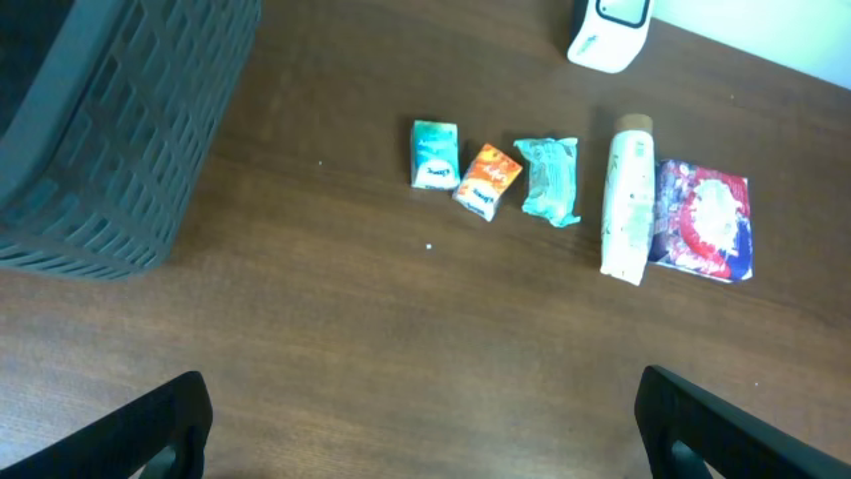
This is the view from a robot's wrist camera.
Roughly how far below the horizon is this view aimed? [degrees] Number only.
70
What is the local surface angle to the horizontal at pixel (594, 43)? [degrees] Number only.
85
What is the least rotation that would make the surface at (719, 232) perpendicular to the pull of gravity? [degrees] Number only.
5
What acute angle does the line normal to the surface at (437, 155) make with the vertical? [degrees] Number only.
2
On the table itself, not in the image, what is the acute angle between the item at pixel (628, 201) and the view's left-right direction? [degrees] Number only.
82
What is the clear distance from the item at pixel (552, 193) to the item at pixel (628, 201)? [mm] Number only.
39
